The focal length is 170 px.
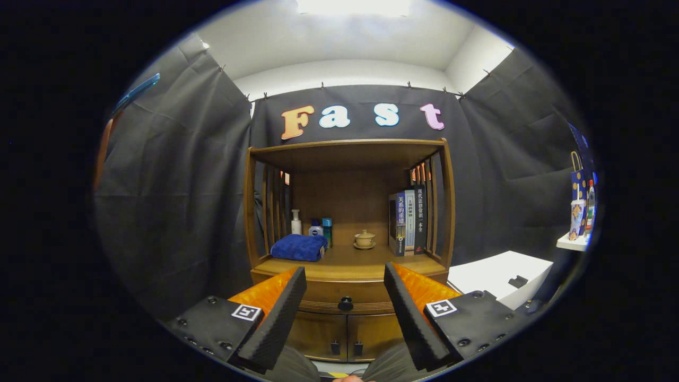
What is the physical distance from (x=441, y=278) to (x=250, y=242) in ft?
2.200

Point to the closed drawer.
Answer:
[345, 301]

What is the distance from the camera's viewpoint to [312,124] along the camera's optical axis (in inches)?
66.60

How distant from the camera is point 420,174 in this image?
2.421ft

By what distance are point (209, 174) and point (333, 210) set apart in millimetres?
972

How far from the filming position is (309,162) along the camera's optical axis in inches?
28.48

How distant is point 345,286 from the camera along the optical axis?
0.470 meters

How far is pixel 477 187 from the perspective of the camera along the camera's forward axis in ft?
4.728

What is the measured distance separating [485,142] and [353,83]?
1763 millimetres

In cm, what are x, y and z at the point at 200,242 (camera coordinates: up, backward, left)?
(-33.2, -80.0, 92.9)

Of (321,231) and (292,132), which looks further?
(292,132)

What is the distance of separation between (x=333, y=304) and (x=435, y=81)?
109.83 inches

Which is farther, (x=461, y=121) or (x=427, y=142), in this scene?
(x=461, y=121)

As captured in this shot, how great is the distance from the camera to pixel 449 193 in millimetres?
499

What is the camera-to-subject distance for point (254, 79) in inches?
72.84

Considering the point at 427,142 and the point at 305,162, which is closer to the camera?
the point at 427,142

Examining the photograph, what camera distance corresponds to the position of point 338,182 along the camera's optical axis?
904 millimetres

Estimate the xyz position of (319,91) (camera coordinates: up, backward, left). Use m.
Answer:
(1.503, -1.747, 0.314)
